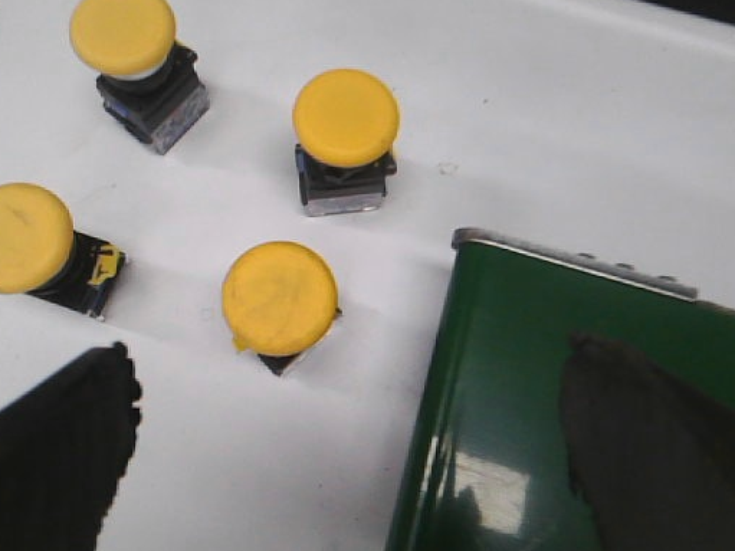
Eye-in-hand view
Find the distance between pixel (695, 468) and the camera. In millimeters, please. 80
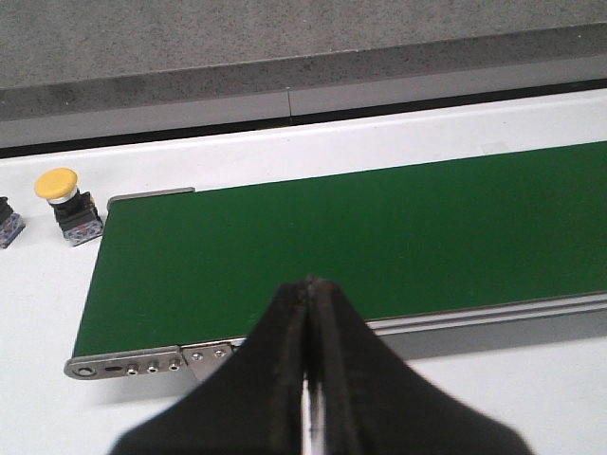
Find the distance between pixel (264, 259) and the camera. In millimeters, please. 366
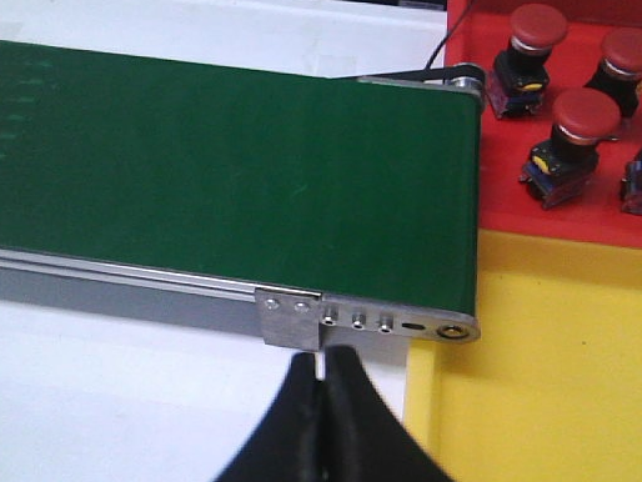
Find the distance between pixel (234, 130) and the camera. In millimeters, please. 361
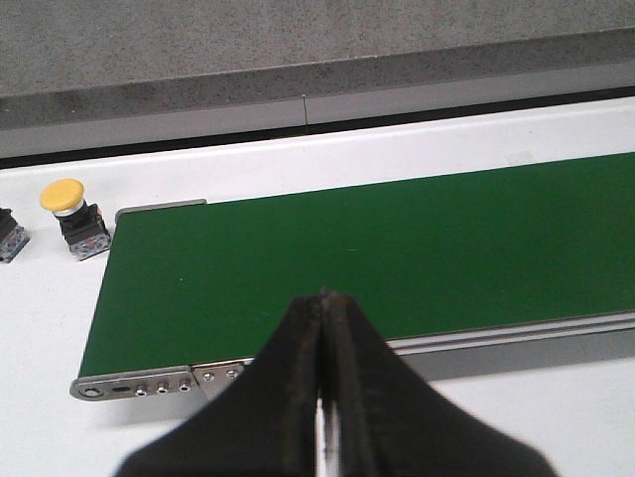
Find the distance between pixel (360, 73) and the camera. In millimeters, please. 527
